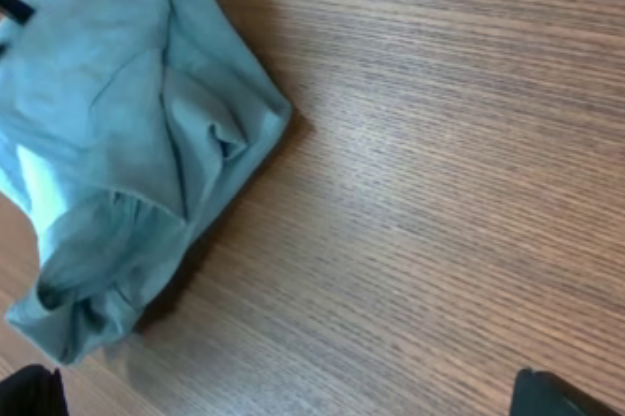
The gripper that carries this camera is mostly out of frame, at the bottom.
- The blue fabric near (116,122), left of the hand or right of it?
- Left
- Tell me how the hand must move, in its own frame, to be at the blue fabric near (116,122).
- 8.3 centimeters left, 2.7 centimeters down and 20.0 centimeters forward
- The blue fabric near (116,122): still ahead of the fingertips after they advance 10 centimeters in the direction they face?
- Yes
